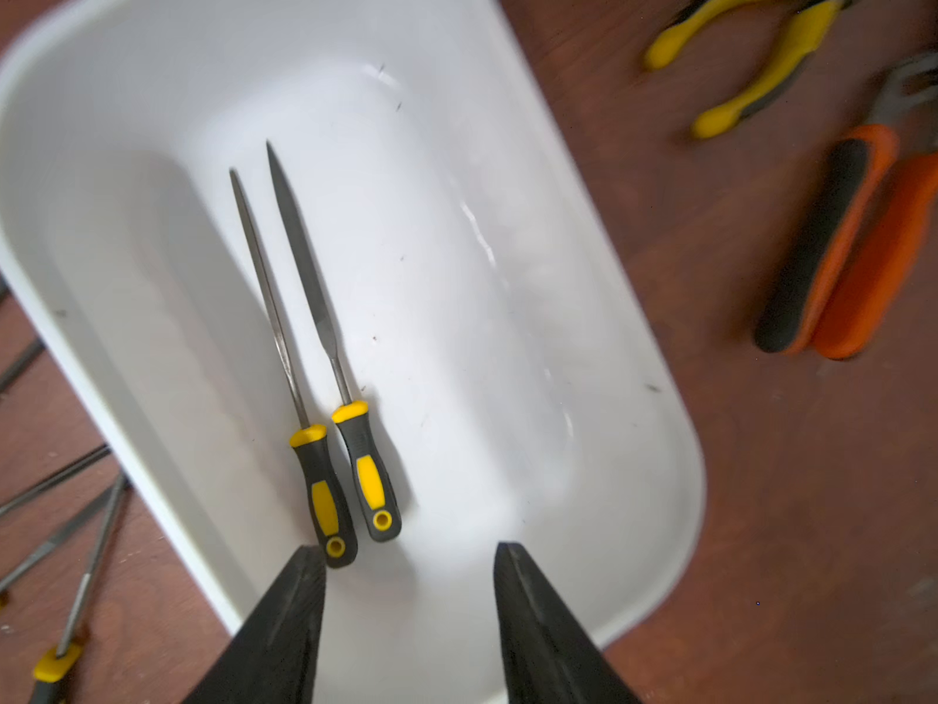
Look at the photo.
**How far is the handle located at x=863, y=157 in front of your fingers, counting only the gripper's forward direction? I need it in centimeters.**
Approx. 13.7 centimeters.

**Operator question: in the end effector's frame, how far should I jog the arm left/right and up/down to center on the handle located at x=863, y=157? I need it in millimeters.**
203 millimeters right; 80 millimeters up.

